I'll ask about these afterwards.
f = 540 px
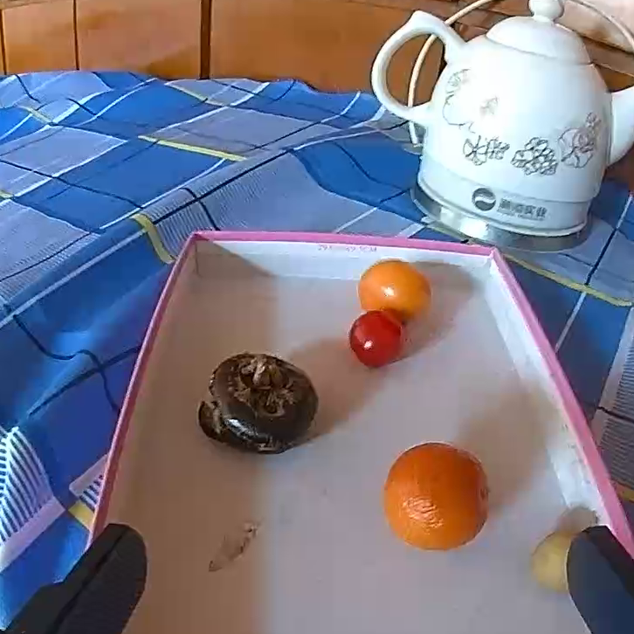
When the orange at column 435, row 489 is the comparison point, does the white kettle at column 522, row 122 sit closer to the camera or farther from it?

farther

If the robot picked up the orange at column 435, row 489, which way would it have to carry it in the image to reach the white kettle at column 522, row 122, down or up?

up

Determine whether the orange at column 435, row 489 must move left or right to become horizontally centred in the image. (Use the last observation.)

left

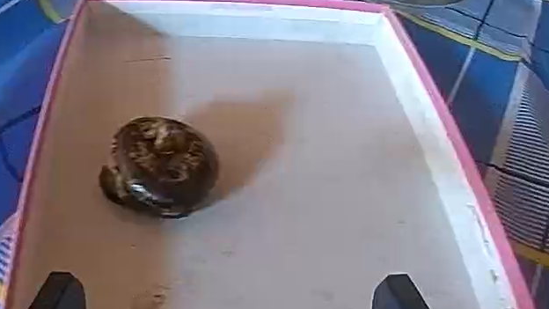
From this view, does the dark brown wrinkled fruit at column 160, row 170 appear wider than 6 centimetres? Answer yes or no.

no

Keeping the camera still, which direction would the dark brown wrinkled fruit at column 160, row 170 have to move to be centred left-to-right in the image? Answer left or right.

right

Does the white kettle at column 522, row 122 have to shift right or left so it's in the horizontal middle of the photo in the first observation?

left

